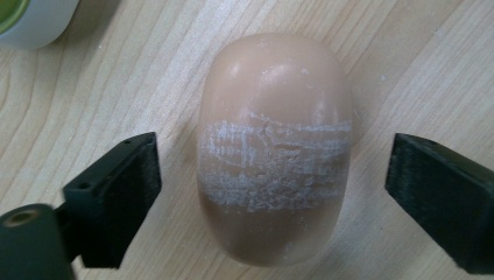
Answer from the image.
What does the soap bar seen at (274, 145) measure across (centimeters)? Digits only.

4.9

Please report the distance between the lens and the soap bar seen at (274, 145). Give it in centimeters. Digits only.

7.5

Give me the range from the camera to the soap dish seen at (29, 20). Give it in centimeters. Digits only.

7.9

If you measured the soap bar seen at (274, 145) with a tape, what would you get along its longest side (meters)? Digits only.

0.077

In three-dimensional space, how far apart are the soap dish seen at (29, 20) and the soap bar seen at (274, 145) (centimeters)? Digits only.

8.6

